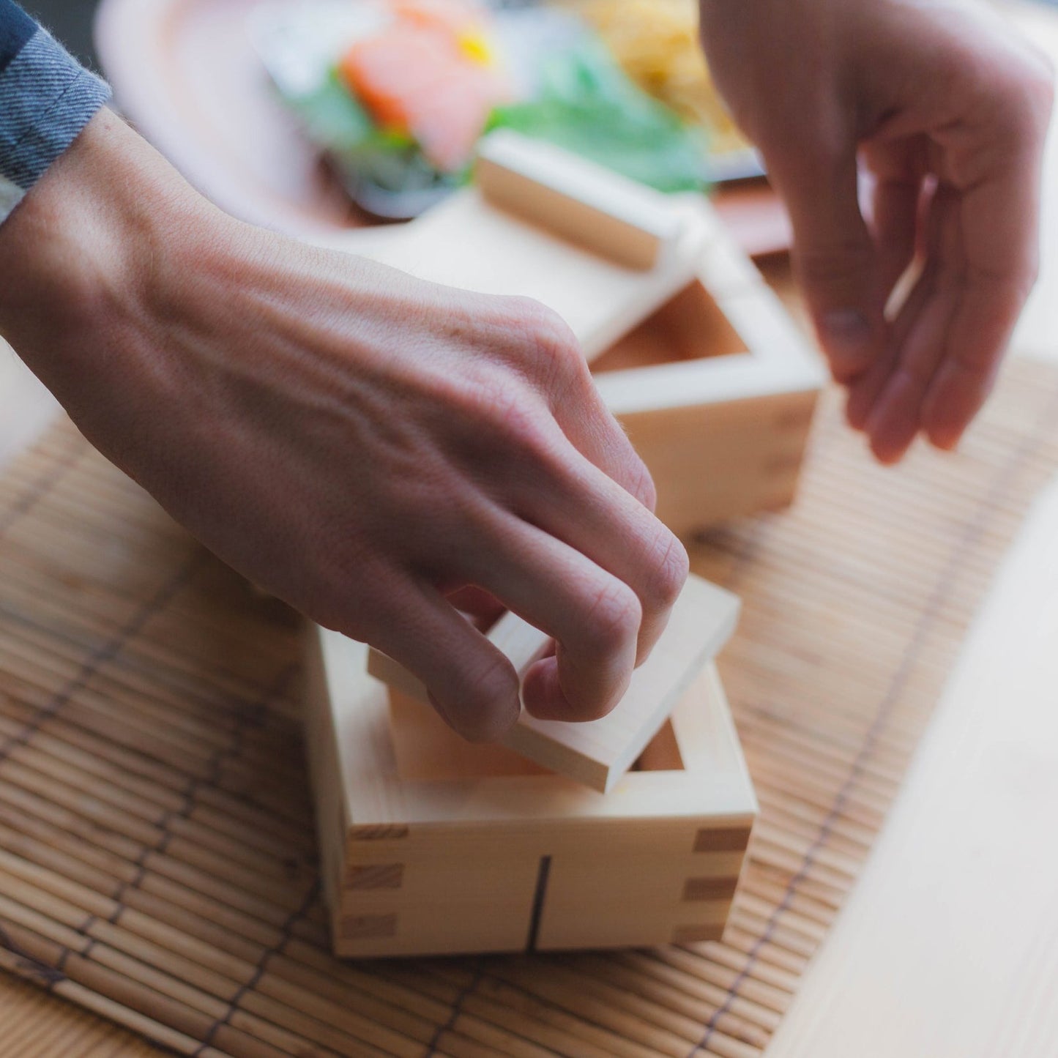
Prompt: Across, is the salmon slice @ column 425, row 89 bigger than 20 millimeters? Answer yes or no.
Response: Yes.

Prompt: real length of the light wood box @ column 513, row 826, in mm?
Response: About 104 millimeters.

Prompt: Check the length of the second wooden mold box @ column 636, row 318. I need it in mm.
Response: About 126 millimeters.

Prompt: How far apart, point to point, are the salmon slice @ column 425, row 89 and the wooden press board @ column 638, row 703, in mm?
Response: About 354 millimeters.

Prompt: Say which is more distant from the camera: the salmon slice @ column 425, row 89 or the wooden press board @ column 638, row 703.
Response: The salmon slice.

